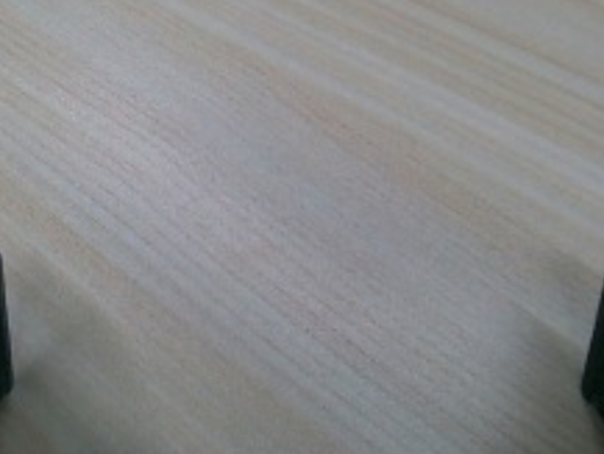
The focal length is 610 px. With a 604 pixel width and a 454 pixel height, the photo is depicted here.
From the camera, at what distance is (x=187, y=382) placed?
0.095m

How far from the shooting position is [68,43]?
0.410 feet

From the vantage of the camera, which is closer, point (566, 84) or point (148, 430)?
point (148, 430)

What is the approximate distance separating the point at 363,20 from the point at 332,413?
0.280 feet

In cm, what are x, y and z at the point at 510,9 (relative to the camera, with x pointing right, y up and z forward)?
(4.6, 4.9, 14.1)

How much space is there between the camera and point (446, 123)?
12.5 cm

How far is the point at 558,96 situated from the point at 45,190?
0.342 feet

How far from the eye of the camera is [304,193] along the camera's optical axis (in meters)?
0.114

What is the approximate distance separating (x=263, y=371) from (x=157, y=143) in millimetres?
49

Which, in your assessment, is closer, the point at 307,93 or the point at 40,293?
the point at 40,293

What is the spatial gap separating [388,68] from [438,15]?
20 millimetres

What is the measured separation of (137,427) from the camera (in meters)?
0.091

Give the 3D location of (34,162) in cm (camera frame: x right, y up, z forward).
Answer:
(-5.1, 1.2, 11.1)

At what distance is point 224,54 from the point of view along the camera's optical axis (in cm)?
12.8

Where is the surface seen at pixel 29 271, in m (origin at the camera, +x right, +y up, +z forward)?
(-0.048, -0.008, 0.101)

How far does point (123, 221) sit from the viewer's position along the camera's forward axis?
4.22 inches

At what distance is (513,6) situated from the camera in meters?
0.142

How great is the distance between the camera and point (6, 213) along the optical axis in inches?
4.15

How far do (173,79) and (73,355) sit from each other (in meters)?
0.060

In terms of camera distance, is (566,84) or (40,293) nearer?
(40,293)
